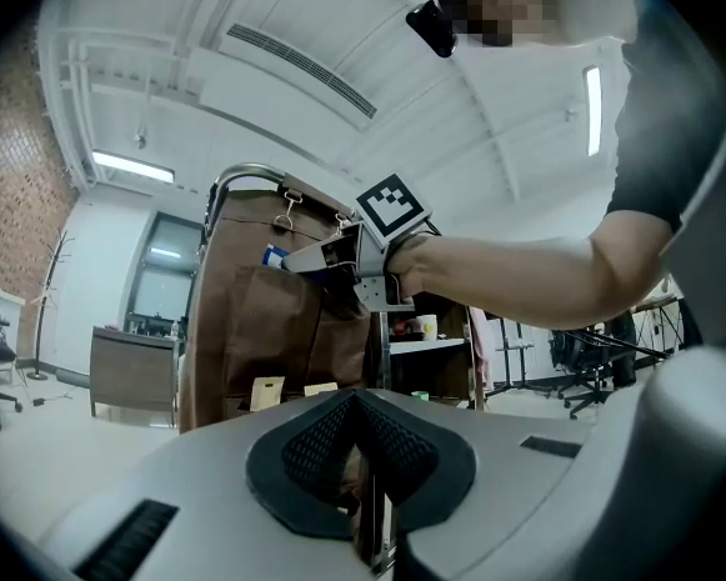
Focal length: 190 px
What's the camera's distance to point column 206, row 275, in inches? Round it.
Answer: About 8 inches from the camera.
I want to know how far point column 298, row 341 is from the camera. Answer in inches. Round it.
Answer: Roughly 10 inches.
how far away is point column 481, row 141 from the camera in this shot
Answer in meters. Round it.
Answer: 1.71 meters from the camera.
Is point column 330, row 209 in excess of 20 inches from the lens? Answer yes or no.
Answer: No
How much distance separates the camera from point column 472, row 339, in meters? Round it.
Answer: Close to 0.79 meters.
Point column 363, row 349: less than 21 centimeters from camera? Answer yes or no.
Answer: No
